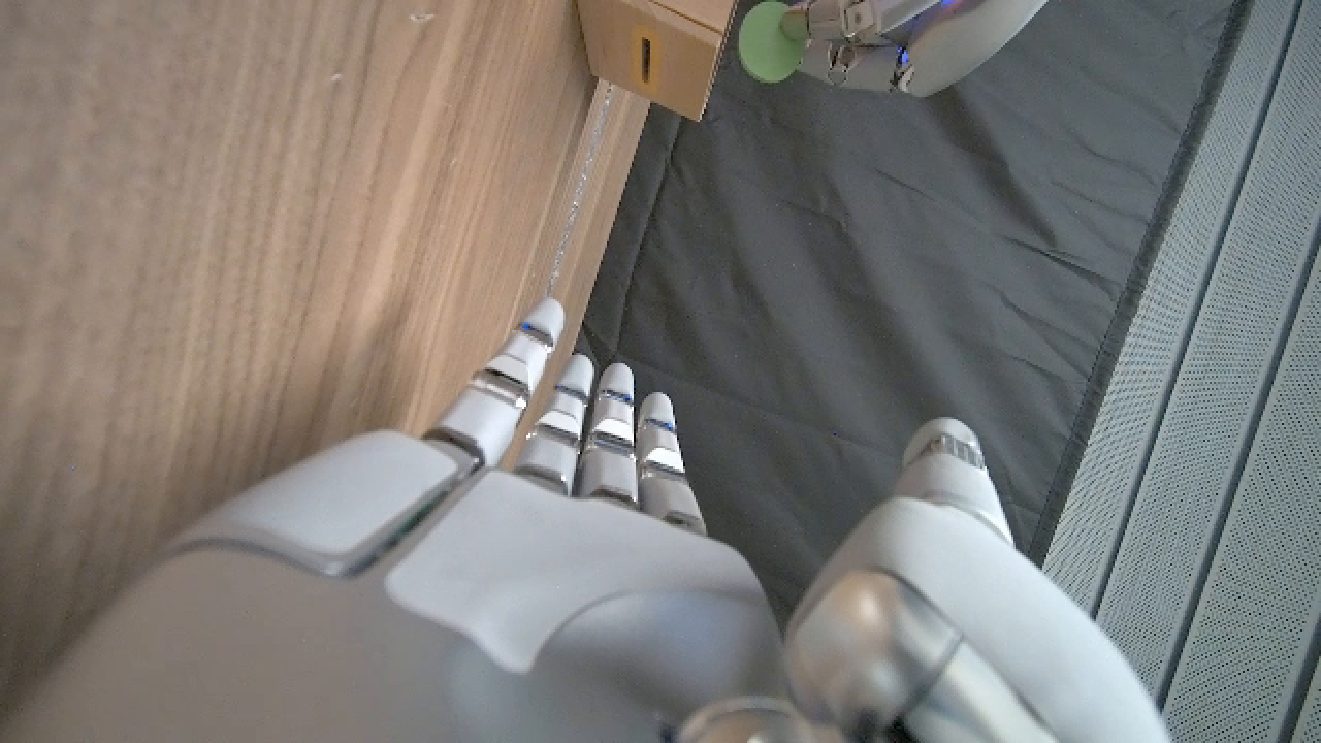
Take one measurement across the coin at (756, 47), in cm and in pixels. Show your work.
Physical span ≈ 3.4 cm
Edges: (737, 56), (786, 35)
Apparent span = √((786 − 737)² + (56 − 35)²) = 53 px
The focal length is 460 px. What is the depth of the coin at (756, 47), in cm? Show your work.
Depth = focal length × physical span ÷ apparent span = 460 × 3.4 ÷ 53 = 29.5 cm
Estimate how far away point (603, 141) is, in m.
0.460
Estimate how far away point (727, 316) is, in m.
0.703
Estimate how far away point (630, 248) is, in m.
0.687
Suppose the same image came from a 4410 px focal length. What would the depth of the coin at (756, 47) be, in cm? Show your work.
Depth = focal length × physical span ÷ apparent span = 4410 × 3.4 ÷ 53 = 282.9 cm
